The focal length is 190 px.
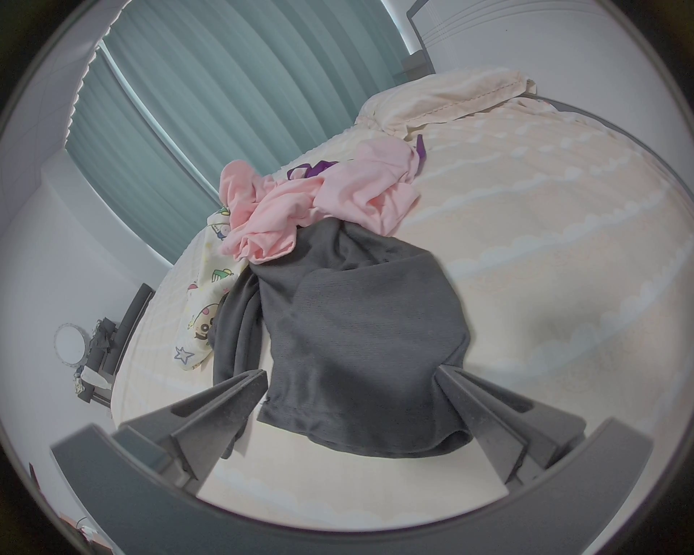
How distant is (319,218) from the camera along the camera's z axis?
0.20 m

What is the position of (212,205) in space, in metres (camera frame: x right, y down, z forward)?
(-1.271, -0.681, 1.479)

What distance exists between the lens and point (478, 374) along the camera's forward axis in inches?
3.33

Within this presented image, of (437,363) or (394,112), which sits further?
(394,112)

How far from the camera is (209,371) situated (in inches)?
7.59

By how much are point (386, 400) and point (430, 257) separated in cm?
9.8

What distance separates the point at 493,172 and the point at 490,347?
203 millimetres

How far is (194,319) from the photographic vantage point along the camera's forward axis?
19.7 cm

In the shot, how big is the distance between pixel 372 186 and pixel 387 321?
0.484 feet

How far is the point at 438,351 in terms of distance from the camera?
0.307 ft

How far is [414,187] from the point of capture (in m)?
0.21

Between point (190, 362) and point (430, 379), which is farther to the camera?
point (190, 362)

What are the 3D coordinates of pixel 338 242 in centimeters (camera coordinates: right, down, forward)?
(-0.8, -3.3, 17.5)

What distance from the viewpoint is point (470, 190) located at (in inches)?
6.62

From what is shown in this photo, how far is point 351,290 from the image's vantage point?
0.13 m

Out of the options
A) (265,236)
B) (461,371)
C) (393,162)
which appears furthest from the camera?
(393,162)

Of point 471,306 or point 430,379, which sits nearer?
point 430,379

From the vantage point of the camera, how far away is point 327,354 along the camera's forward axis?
119mm

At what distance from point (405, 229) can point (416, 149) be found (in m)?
0.18

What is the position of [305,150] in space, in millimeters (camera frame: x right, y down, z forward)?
(-292, -924, 1184)

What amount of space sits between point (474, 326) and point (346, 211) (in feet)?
0.48

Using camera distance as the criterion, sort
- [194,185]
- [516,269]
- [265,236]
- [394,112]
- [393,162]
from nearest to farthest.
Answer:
[516,269] < [265,236] < [393,162] < [394,112] < [194,185]

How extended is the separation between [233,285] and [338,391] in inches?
7.55
